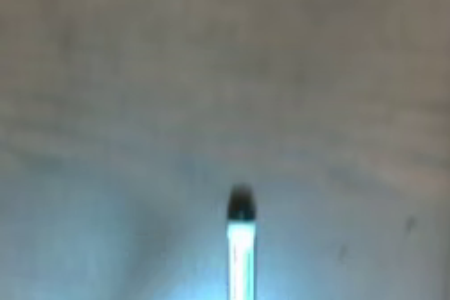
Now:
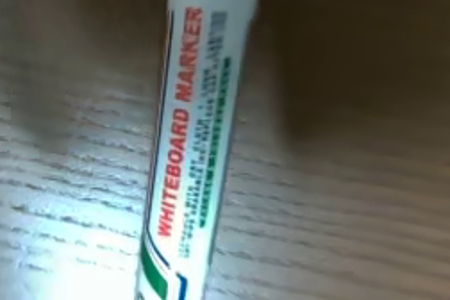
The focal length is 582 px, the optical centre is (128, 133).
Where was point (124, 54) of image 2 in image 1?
[214, 253]
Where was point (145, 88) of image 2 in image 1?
[223, 264]
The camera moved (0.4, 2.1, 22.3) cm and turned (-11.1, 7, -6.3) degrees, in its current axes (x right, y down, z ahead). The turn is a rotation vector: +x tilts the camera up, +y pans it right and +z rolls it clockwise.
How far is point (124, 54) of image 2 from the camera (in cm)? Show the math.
Same point in image 1: (214, 253)
Lens distortion: small
Corrected for the turn = (214, 253) rotated by (11.1, -7, 6.3) degrees = (134, 143)
Disparity in y = 143 - 54 = 89 px
Pixels from centre = 143 - 133 = 10 px
Depth = (focal length · move down - pixels from centre · move ahead) / disparity = (582 · 2.1 - 10 · 22.3) / 89 = (1222.2 - 223) / 89 = 999.2 / 89 = 11.2 cm
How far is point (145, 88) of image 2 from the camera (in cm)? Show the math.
Same point in image 1: (223, 264)
Lens distortion: small
Corrected for the turn = (223, 264) rotated by (11.1, -7, 6.3) degrees = (141, 154)
Disparity in y = 154 - 88 = 66 px
Pixels from centre = 154 - 133 = 21 px
Depth = (focal length · move down - pixels from centre · move ahead) / disparity = (582 · 2.1 - 21 · 22.3) / 66 = (1222.2 - 468.3) / 66 = 753.9 / 66 = 11.4 cm
